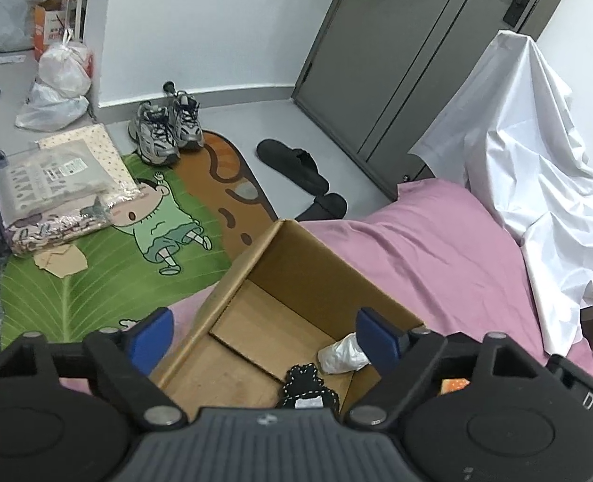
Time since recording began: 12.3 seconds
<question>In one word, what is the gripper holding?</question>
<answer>Nothing</answer>
<question>Measure how much further back the point at 343,166 is relative to the point at 409,299. Answer in inches. Tell me briefly.</question>
<answer>About 36.7 in further away.</answer>
<question>depth from camera for the open brown cardboard box at pixel 284,287
Answer in inches. Answer in a sentence.</question>
<answer>The camera is 12.0 in from the open brown cardboard box at pixel 284,287.</answer>
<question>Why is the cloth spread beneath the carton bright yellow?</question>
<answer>The cloth beneath the carton is pink, not yellow.</answer>
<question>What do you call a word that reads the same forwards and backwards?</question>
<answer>A word that reads the same in both directions is called a palindrome.</answer>
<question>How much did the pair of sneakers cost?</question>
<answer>Can't tell from the photo.</answer>
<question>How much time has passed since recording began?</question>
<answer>12.3 seconds have passed since recording began.</answer>
